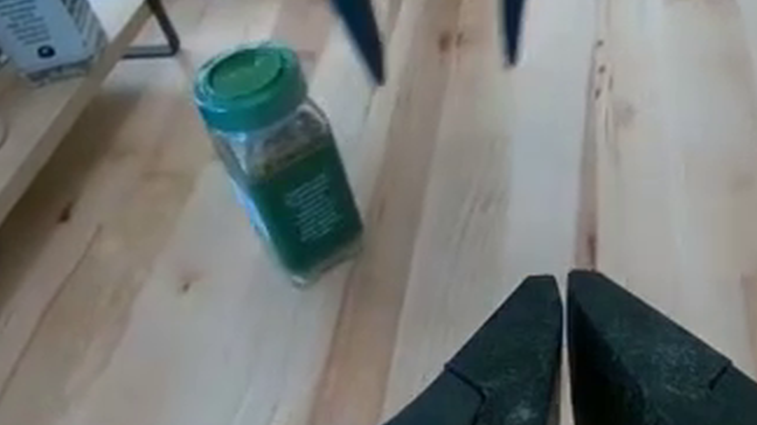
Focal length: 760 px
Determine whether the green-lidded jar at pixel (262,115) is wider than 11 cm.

No.

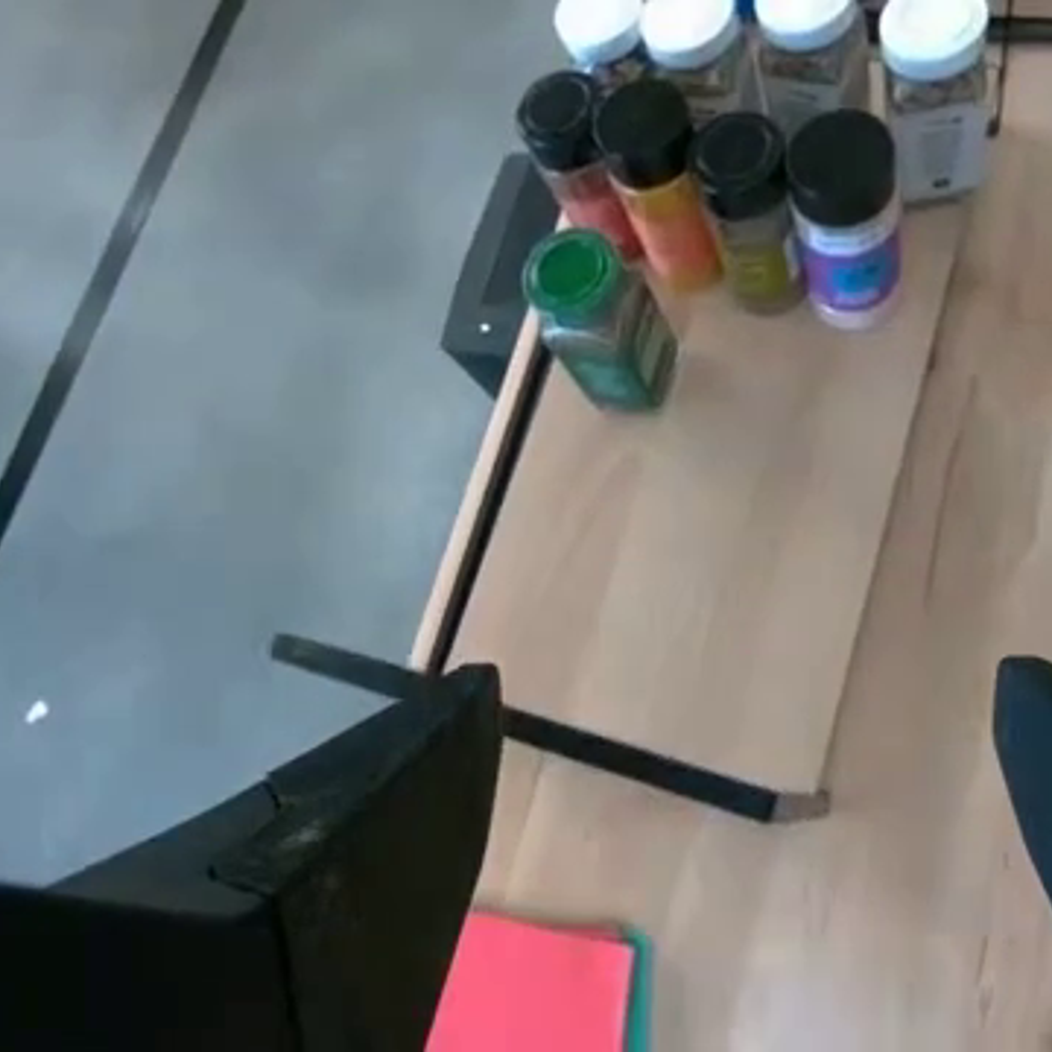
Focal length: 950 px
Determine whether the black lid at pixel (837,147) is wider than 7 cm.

No.

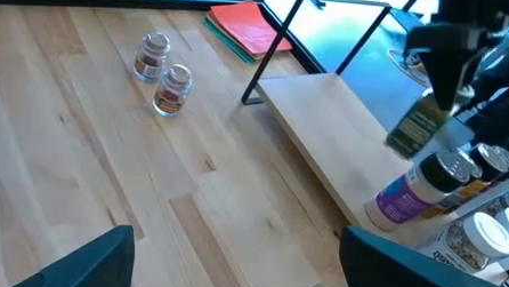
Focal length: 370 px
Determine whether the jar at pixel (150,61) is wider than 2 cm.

Yes.

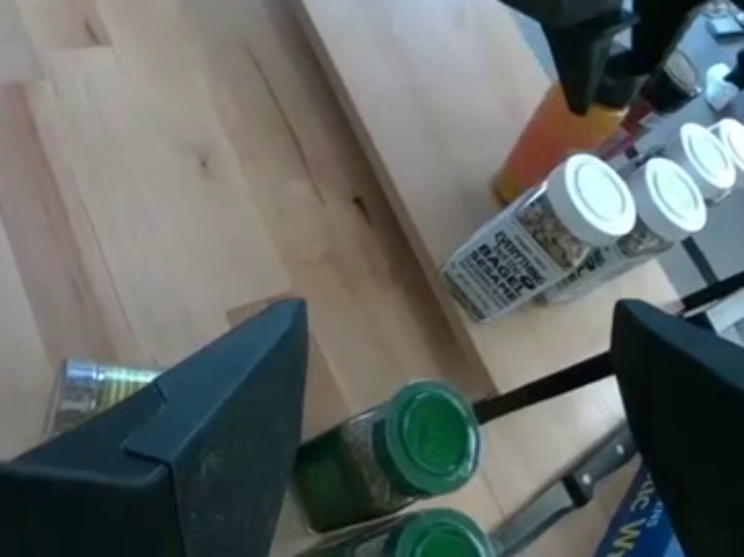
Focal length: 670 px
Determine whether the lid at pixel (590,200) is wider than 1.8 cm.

Yes.

